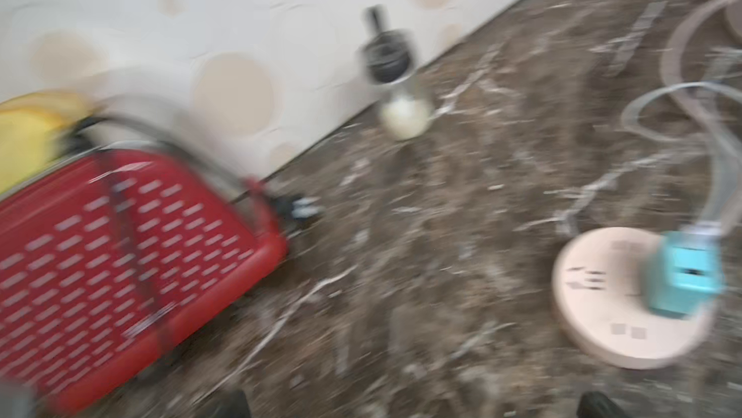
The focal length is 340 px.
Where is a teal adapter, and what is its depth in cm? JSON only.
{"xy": [681, 273], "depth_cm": 21.4}
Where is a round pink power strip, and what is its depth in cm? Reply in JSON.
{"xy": [611, 325], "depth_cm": 25.1}
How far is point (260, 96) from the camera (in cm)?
46.8
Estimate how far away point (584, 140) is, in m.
0.382
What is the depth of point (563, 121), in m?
0.406
